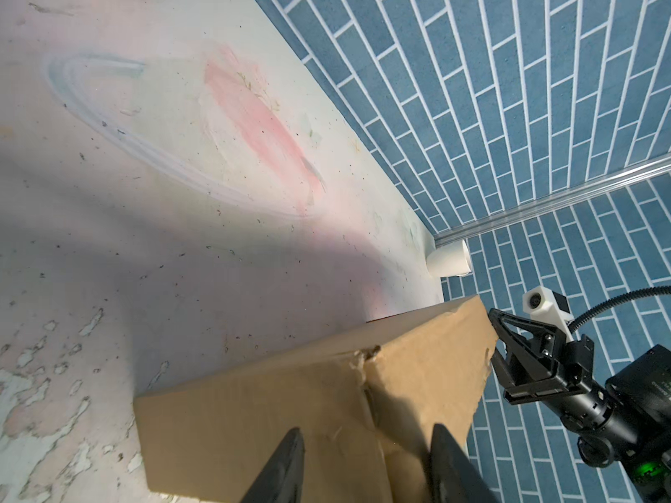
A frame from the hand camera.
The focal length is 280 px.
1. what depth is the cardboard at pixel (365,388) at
Looks like 87 mm.
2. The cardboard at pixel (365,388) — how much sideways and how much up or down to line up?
Translate 0 mm left and 18 mm up.
